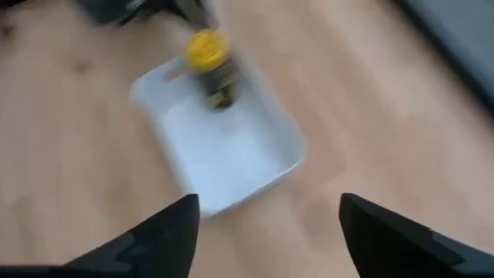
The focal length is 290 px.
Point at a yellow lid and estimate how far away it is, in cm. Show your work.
Location: (207, 48)
Edges: (187, 59), (224, 41)
Apparent span = √((224 - 187)² + (59 - 41)²) = 41 px
True span ≈ 4.6 cm
Depth = focal length × true span / apparent span = 290 × 4.6 / 41 = 32.5 cm
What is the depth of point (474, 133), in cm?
37.0
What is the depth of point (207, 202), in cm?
37.7
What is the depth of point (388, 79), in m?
0.404
